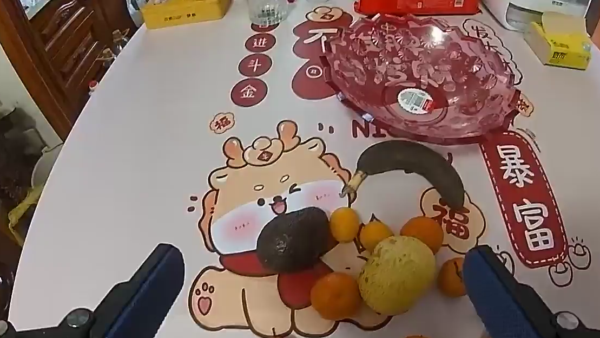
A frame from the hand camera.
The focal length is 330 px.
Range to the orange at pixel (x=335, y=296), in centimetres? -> 27.3 centimetres.
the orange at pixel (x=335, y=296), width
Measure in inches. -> 1.7 inches.
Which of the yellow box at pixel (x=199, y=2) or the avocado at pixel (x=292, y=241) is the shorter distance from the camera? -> The avocado.
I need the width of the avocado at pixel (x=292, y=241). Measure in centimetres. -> 7.3 centimetres.
